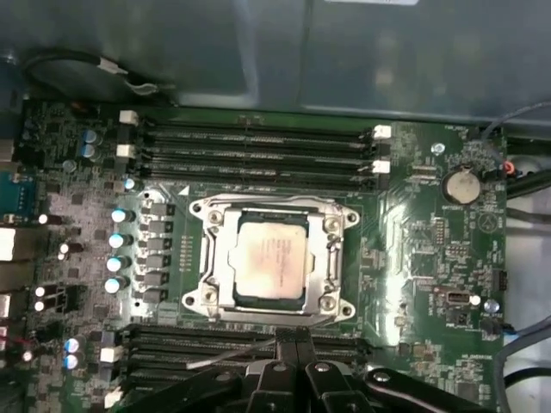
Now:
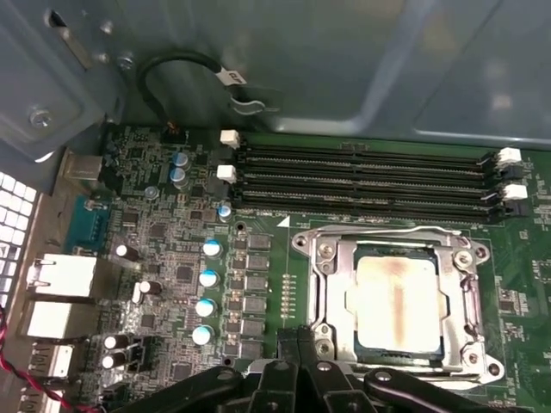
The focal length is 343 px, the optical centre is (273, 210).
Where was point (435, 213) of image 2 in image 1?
[316, 183]
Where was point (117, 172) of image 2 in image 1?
[36, 148]
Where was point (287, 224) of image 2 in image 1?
[186, 193]
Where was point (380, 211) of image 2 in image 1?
[268, 181]
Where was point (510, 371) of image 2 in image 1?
[361, 312]
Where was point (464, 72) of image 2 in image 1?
[316, 66]
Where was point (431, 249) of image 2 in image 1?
[306, 216]
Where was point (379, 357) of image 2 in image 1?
[254, 302]
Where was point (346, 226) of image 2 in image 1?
[236, 195]
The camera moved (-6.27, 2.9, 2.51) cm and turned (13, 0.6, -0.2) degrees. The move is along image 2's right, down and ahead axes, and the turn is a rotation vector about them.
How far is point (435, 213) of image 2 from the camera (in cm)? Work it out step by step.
Match in image 1: (316, 183)
Lens distortion: small
Corrected for the turn = (316, 183) rotated by (-13, -0.6, 0.2) degrees = (313, 261)
Shift in x = 313 − 435 = -122 px
Pixels from centre = 313 − 273 = 40 px
Depth = (focal length × move right − pixels from centre × move ahead) ÷ shift = (343 × (-6.27) − 40 × 2.51) ÷ (-122) = (-2150.61 − 100.4) ÷ (-122) = -2251.01 ÷ (-122) = 18.5 cm
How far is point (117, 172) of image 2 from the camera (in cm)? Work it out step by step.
Match in image 1: (36, 148)
Lens distortion: small
Corrected for the turn = (36, 148) rotated by (-13, -0.6, 0.2) degrees = (34, 226)
Shift in x = 34 − 117 = -83 px
Pixels from centre = 34 − 273 = -239 px
Depth = (focal length × move right − pixels from centre × move ahead) ÷ shift = (343 × (-6.27) − (-239) × 2.51) ÷ (-83) = (-2150.61 − (-599.89)) ÷ (-83) = -1550.72 ÷ (-83) = 18.7 cm
